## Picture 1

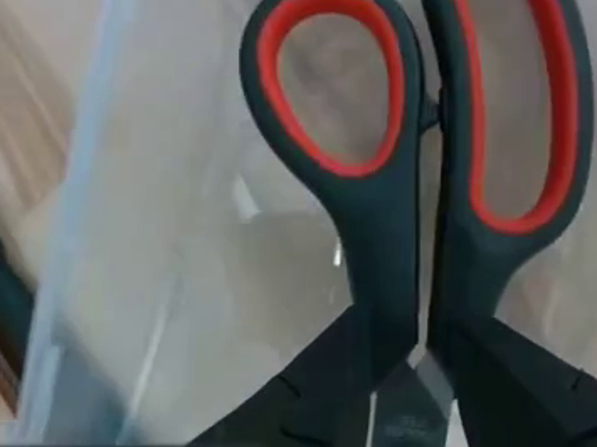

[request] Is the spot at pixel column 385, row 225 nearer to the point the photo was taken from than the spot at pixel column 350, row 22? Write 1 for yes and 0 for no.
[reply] 1
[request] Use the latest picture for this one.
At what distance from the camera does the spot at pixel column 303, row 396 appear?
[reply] Around 6.8 centimeters.
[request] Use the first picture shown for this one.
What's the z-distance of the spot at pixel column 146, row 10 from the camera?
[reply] Around 14.6 centimeters.
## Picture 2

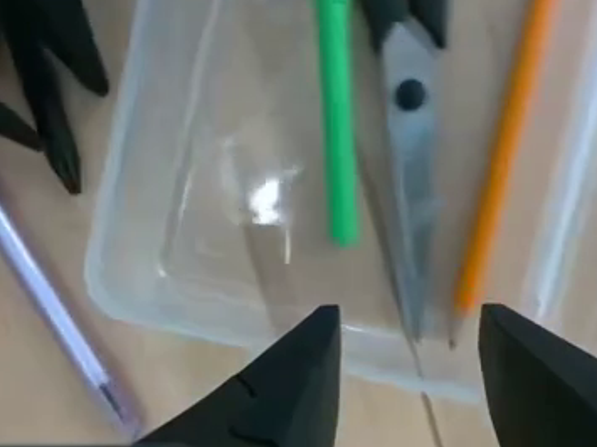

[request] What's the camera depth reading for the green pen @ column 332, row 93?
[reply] Around 17.4 centimeters.
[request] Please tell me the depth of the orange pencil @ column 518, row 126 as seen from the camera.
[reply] Around 17.7 centimeters.
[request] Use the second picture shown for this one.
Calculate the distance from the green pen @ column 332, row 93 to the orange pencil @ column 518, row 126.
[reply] Around 6.4 centimeters.
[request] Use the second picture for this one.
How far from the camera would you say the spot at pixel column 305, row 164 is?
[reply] Around 18.5 centimeters.
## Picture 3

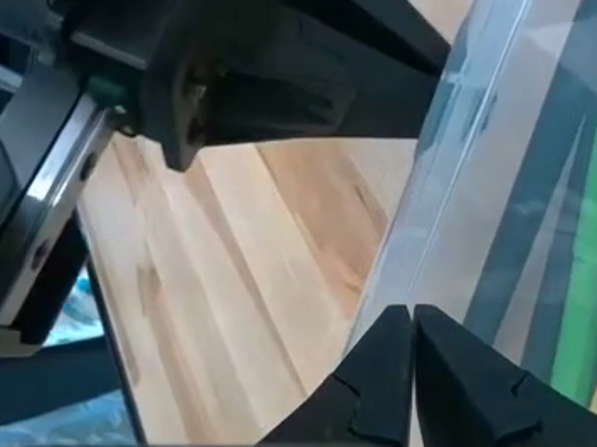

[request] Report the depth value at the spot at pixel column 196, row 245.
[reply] Around 31.1 centimeters.
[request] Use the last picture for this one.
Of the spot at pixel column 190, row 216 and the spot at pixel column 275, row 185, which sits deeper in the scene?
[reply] The spot at pixel column 190, row 216.
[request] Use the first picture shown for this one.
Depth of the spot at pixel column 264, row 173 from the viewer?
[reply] Around 14.2 centimeters.
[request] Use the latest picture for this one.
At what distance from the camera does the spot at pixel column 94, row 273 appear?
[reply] Around 45.6 centimeters.
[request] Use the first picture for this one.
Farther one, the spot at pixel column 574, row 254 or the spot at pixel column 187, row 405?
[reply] The spot at pixel column 187, row 405.
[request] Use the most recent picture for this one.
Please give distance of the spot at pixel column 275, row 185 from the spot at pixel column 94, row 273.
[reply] Around 26.3 centimeters.
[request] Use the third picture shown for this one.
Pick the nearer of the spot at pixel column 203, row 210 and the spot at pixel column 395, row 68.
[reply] The spot at pixel column 395, row 68.
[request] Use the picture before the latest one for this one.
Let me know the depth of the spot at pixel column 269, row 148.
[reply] Around 18.6 centimeters.
